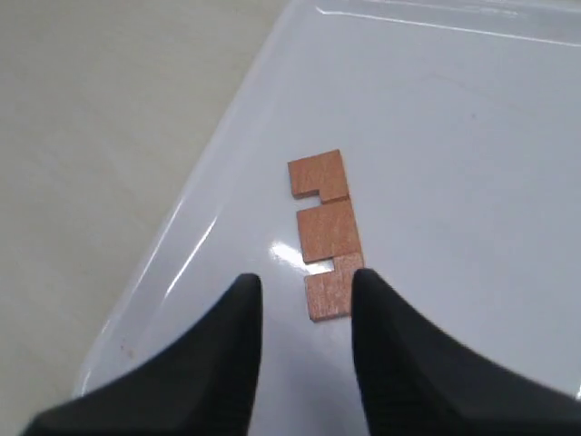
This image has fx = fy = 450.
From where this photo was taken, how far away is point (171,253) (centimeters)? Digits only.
21.4

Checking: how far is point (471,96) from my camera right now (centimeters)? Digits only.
21.7

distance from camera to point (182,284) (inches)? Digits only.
8.2

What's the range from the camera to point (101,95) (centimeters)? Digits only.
27.2

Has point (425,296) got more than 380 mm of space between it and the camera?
No.

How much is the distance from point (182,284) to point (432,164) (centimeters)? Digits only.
12.8

